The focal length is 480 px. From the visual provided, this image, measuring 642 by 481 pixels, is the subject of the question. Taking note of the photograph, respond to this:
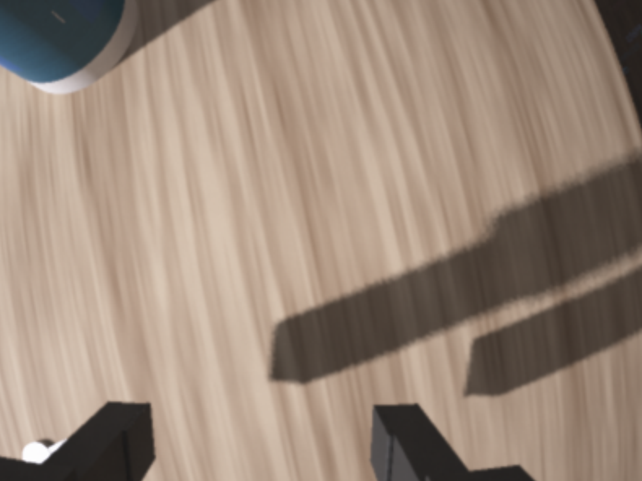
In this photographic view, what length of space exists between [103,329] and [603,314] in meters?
0.22

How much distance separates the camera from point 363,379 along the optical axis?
0.612ft

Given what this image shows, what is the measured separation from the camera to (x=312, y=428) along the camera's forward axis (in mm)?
186

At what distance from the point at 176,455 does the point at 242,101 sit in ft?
0.51

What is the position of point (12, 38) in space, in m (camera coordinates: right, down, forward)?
(-0.113, -0.077, 0.143)

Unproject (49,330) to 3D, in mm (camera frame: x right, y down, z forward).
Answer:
(-124, 41, 194)

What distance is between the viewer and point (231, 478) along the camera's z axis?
0.19m

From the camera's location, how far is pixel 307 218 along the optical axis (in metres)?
0.19

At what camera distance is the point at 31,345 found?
0.19 m

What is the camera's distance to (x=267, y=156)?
0.638 ft

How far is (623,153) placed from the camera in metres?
0.19

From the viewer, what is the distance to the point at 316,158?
19.3 cm

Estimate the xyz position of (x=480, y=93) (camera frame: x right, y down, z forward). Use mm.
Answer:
(68, -63, 192)

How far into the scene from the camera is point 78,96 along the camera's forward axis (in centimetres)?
20.1
